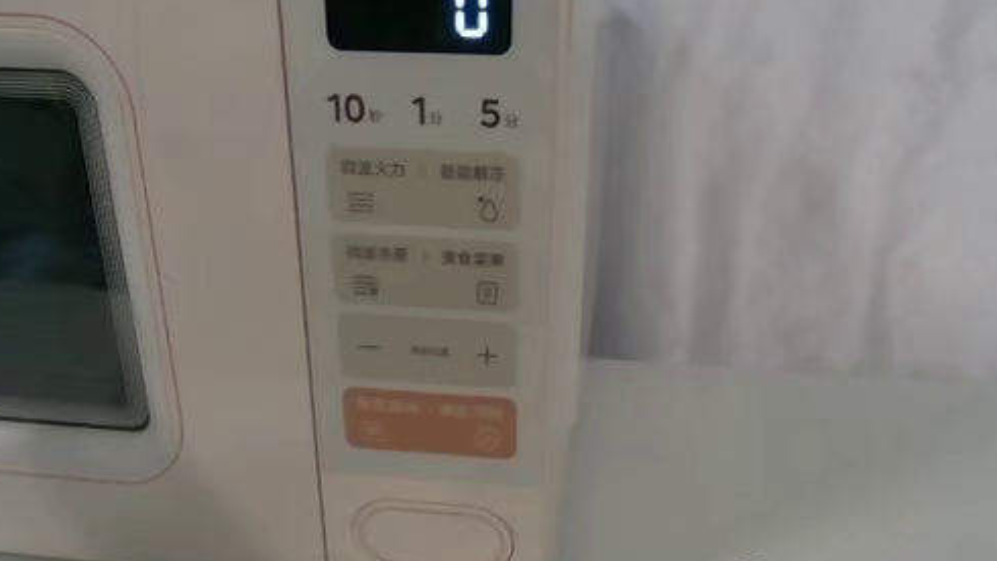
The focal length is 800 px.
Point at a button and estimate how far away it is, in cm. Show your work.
Location: (401, 533)
Edges: (354, 529), (512, 544)
Span in pixels = sqrt((512 - 354)**2 + (544 - 529)**2) = 159 px
Actual span ~ 5.8 cm
Distance from the camera = focal length * actual span / span in pixels = 800 * 5.8 / 159 = 29.2 cm
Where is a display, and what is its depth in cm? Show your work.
Location: (387, 7)
Edges: (325, 5), (511, 8)
Span in pixels = sqrt((511 - 325)**2 + (8 - 5)**2) = 186 px
Actual span ~ 5.2 cm
Distance from the camera = focal length * actual span / span in pixels = 800 * 5.2 / 186 = 22.4 cm
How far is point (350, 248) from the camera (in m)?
0.250
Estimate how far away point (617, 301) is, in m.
0.609
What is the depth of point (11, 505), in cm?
30.7
